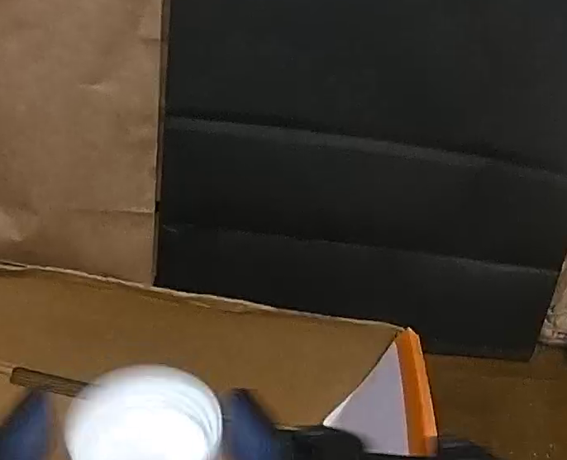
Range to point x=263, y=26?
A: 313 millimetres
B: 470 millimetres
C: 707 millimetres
A
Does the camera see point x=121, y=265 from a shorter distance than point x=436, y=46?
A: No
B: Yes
A
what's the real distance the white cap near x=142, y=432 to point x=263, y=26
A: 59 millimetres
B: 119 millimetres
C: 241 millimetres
C
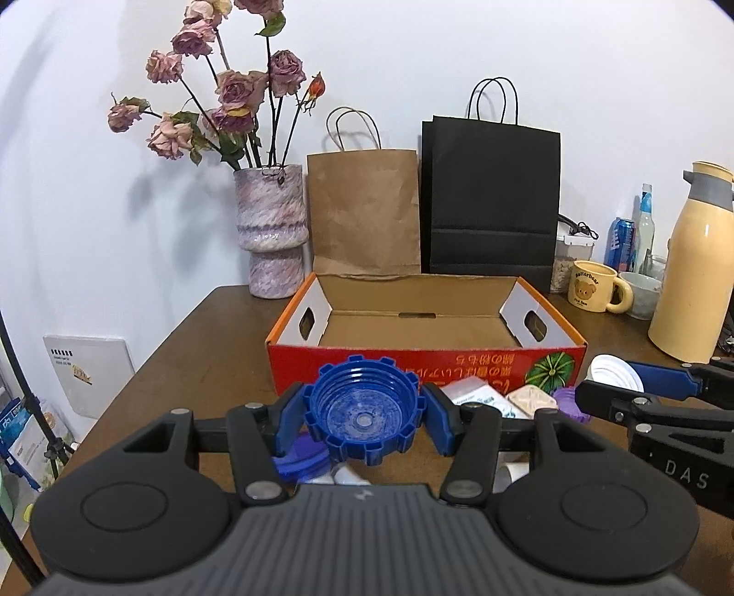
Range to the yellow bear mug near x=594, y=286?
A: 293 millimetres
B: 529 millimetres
B
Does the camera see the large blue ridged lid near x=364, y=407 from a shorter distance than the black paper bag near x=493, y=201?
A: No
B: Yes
B
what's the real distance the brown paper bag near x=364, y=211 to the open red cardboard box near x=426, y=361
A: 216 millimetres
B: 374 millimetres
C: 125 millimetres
B
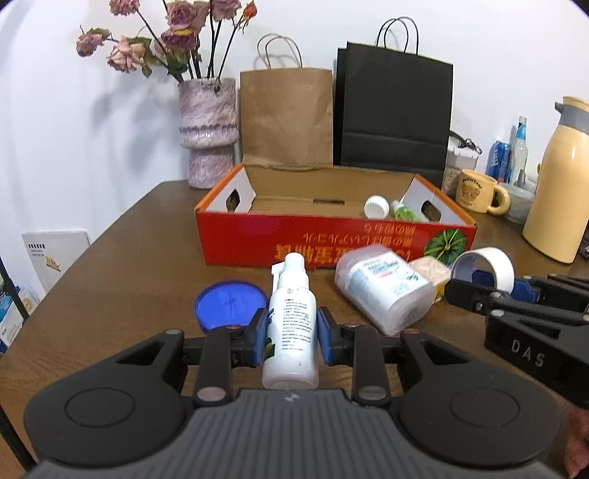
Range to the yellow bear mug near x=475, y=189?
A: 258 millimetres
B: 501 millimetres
B
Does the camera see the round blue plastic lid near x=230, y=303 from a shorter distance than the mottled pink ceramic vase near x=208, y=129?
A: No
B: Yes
B
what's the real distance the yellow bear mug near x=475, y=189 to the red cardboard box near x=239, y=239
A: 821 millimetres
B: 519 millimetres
B
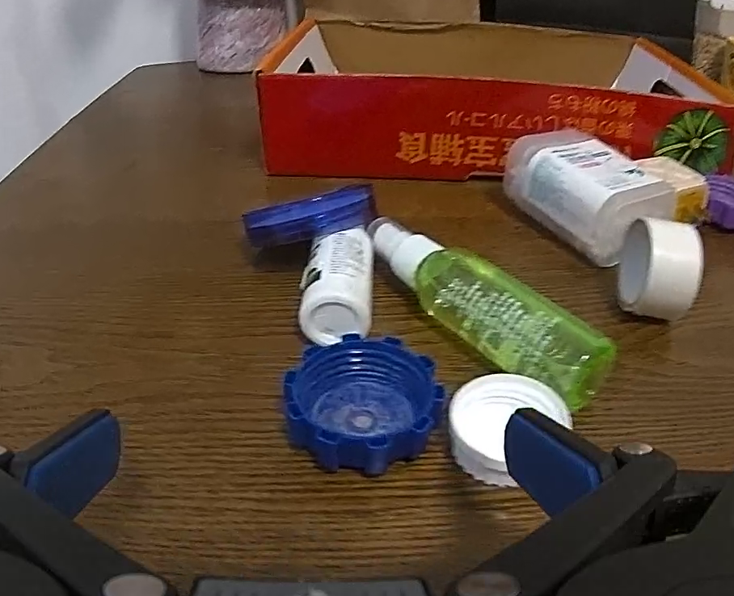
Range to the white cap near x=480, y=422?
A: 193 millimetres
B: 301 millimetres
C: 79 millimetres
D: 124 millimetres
A
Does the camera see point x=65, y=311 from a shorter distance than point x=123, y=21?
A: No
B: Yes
B
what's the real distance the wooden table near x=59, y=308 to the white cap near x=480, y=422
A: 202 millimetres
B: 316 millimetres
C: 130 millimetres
A
